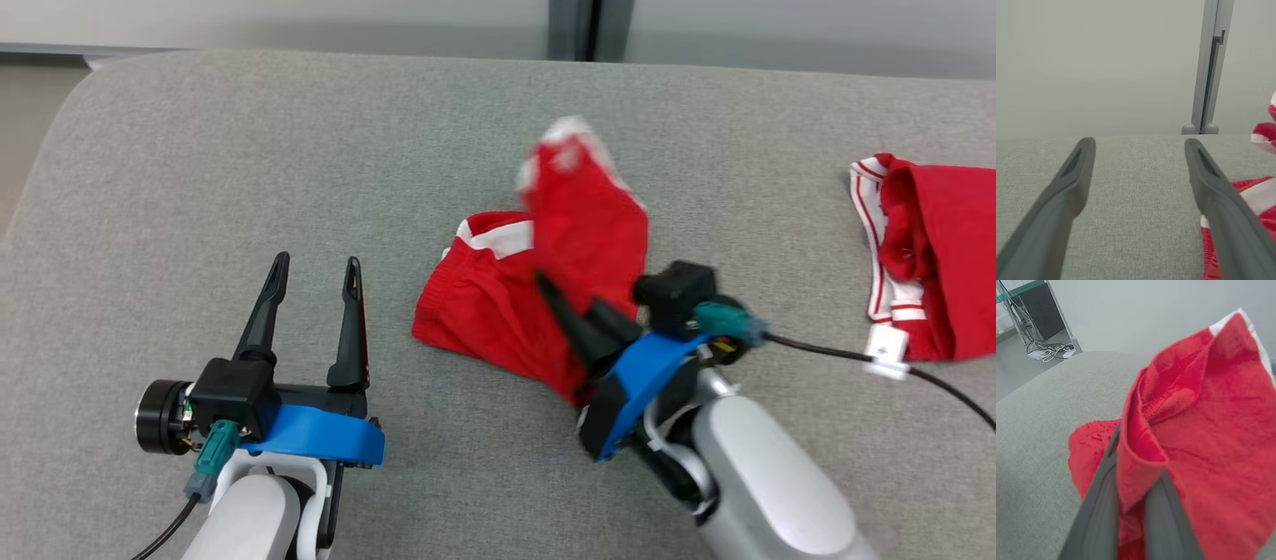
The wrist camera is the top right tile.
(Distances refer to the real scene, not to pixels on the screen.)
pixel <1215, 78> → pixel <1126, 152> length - 16.0 in.
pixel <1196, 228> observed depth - 9.3 in.
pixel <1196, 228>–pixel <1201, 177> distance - 6.9 in.
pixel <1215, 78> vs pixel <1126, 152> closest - Pixel <1126, 152>.
